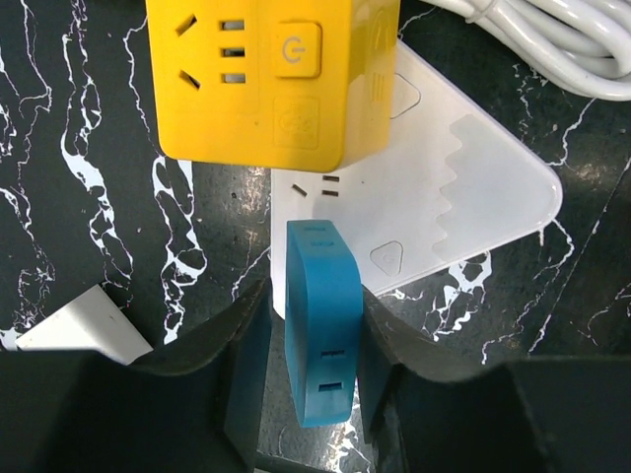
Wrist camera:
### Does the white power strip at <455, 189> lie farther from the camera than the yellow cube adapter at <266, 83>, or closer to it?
Farther

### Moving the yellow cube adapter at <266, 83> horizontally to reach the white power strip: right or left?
Right

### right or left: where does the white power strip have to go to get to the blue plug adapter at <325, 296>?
Left

